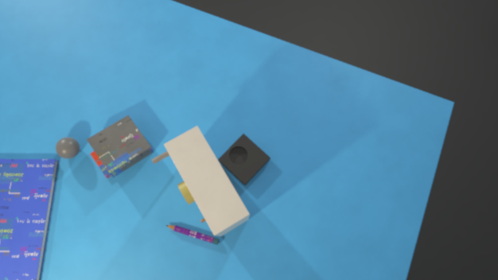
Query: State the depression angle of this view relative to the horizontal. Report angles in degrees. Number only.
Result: 73
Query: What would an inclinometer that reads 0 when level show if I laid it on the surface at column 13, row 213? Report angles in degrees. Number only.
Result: 0
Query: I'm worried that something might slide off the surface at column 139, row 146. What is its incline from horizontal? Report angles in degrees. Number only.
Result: 8
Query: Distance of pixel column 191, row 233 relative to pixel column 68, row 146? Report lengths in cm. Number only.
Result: 26.8
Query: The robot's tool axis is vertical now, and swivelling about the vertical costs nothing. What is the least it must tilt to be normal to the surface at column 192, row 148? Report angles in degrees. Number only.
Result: 0
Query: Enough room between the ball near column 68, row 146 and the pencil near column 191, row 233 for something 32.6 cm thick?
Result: no
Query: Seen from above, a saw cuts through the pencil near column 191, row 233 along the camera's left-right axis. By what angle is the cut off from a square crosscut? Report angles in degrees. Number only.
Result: 76
